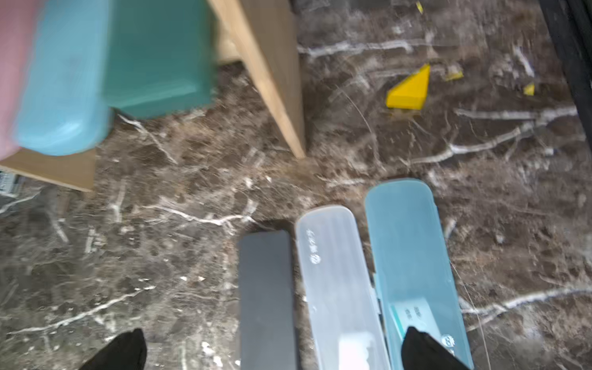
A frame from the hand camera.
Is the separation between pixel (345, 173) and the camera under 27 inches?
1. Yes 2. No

1

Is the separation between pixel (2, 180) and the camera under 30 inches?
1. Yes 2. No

1

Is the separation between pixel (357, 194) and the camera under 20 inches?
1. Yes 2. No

1

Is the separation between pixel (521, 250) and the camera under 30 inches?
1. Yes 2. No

1

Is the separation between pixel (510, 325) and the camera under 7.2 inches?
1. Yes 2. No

2

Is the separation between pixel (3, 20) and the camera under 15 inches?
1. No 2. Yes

2

